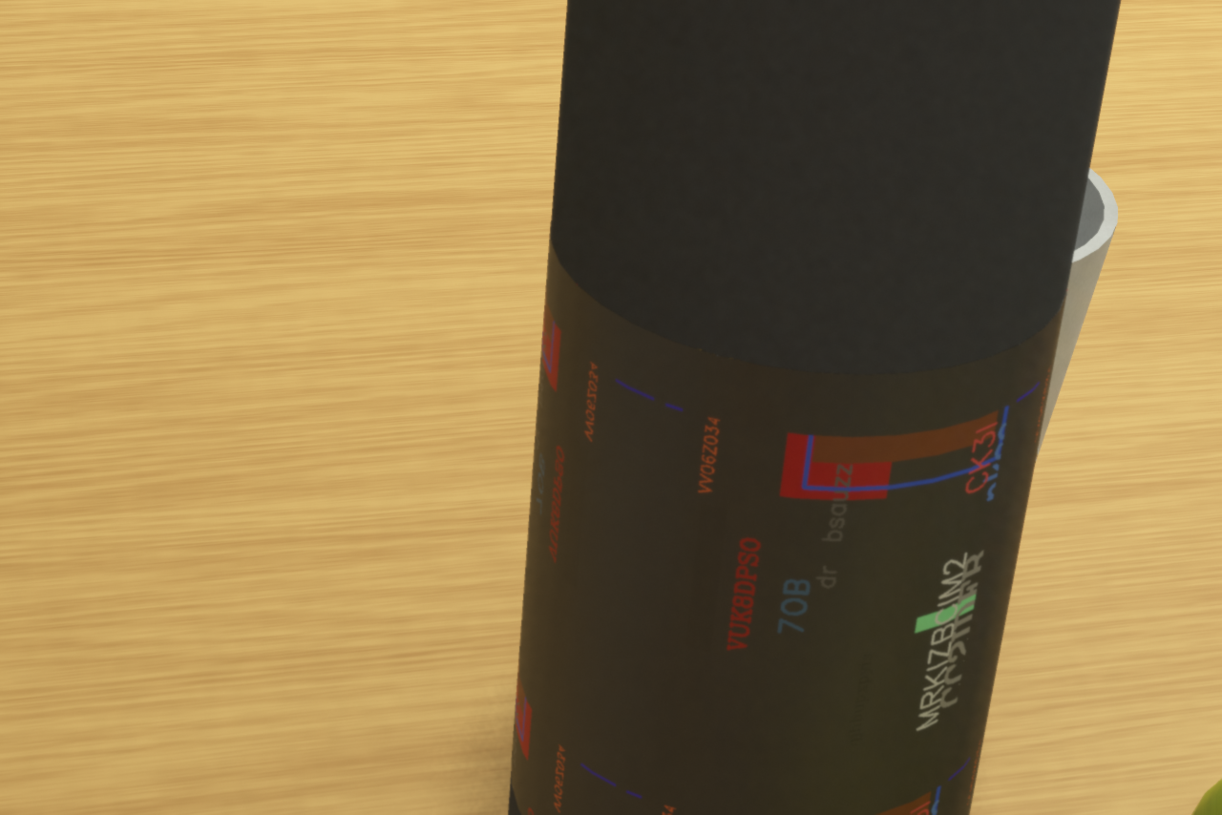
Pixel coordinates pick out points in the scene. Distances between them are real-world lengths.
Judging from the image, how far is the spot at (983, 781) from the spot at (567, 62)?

22.4 cm

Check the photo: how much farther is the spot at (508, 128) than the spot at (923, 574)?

42.1 cm

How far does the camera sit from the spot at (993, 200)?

39.6 cm

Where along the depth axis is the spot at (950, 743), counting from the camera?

45.8 cm

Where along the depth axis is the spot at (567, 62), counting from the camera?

41.7 cm

